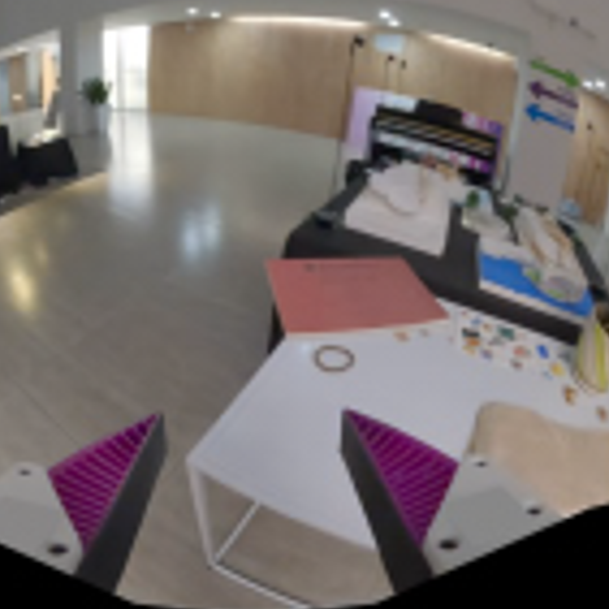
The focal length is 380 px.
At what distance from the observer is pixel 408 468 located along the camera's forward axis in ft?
0.37

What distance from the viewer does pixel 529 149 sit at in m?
2.99

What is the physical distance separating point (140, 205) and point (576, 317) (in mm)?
3167

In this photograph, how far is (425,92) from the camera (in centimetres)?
477.7

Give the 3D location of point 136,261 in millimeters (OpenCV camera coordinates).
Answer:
(-1087, -272, 2276)

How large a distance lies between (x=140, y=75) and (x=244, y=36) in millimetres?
2353

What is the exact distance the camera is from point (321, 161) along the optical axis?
457.4 centimetres

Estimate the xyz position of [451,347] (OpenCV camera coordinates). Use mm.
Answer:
(310, 93, 750)

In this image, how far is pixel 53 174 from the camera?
3.01 meters

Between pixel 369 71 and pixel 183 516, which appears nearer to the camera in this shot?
pixel 183 516

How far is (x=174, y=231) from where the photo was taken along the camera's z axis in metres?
2.66

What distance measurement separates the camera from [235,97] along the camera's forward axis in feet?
18.68

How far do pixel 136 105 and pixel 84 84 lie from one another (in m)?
2.37

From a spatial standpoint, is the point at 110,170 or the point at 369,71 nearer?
the point at 110,170

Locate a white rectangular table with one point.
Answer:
(356, 399)

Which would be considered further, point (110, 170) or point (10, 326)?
point (110, 170)

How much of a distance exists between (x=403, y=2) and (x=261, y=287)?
3.10 meters

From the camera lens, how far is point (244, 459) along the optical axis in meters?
0.50
